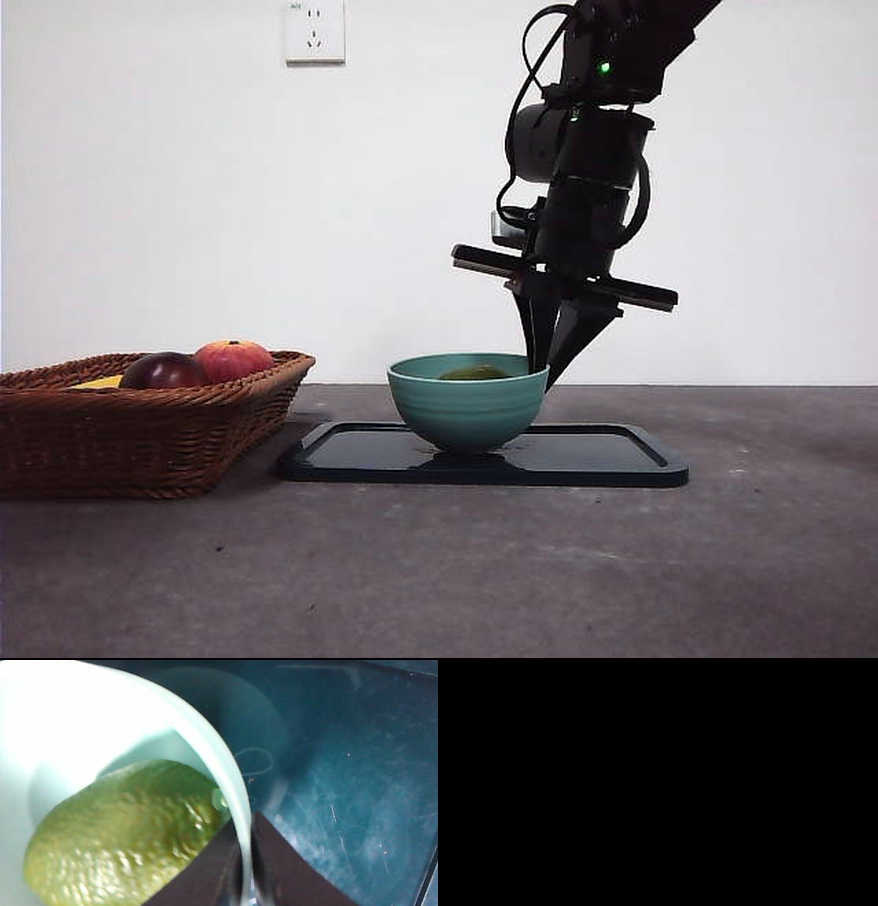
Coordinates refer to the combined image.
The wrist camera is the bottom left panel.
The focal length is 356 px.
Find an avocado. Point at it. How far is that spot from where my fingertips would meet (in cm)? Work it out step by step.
Where the fingertips would meet: pixel (249, 824), depth ≈ 12.3 cm
Avocado: pixel (125, 843), depth ≈ 11.4 cm
Ahead = object depth − fingertip depth = 11.4 − 12.3 = -0.9 cm
Right of the fingertips ≈ -4.0 cm
Down from the fingertips ≈ 0.4 cm
Distance = √(ahead² + right² + down²) = √((-0.9)² + (-4.0)² + 0.4²) = 4.1 cm
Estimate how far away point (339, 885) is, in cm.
16.7
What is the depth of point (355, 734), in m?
0.154
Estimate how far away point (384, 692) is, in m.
0.149
